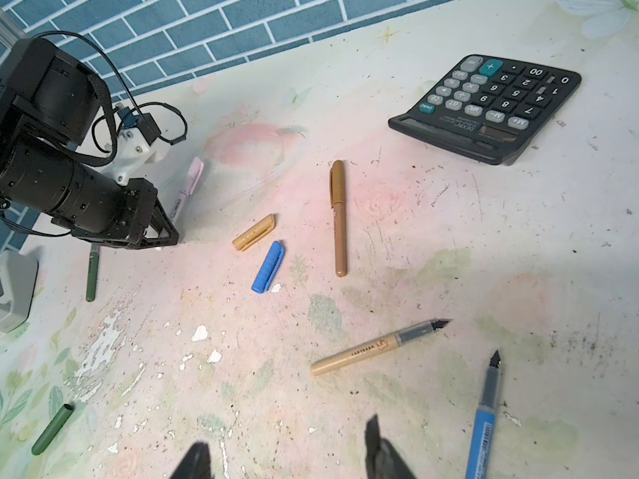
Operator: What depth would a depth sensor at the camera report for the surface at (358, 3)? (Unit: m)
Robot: approx. 0.538 m
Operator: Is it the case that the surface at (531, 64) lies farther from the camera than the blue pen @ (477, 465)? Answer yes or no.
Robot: yes
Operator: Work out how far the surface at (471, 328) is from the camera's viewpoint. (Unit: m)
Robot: approx. 0.298 m
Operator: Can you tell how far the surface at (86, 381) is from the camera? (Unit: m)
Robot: approx. 0.406 m
